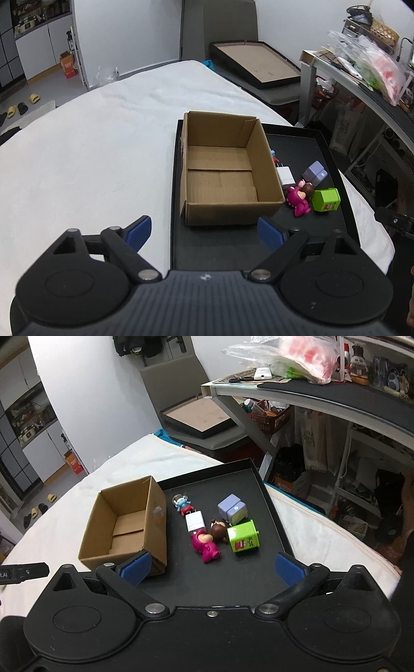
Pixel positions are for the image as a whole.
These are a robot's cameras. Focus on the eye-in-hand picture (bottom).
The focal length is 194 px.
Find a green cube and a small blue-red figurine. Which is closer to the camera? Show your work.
Green cube: pixel (245, 540), depth ≈ 33.0 cm
Small blue-red figurine: pixel (182, 504), depth ≈ 44.9 cm
Comparison: 33.0 < 44.9
Closer to the camera: green cube
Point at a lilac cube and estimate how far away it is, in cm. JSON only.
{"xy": [233, 508], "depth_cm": 38.2}
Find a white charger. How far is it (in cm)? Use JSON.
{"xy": [195, 521], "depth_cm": 40.9}
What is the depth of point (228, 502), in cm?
39.5
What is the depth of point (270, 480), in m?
0.877
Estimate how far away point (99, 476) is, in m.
0.721
